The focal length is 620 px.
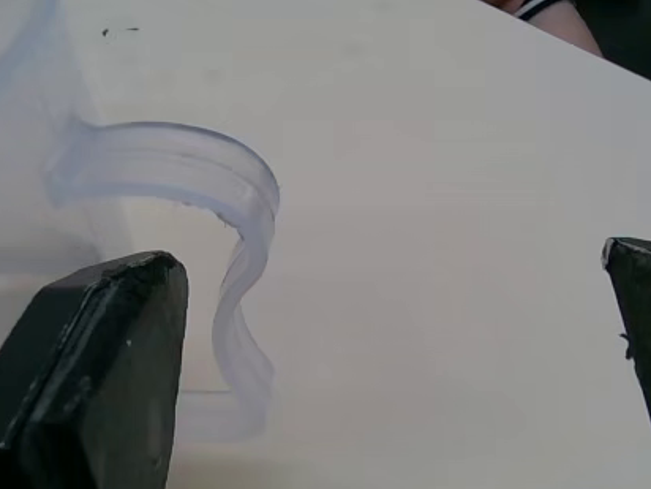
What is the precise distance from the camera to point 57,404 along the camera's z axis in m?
0.056

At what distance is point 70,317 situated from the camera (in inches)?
2.61

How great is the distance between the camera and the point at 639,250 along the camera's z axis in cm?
8.9

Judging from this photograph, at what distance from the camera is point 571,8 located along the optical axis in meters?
0.625

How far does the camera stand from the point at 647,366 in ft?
0.281

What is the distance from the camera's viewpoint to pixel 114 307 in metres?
0.069

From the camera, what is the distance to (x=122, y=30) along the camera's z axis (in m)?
0.242
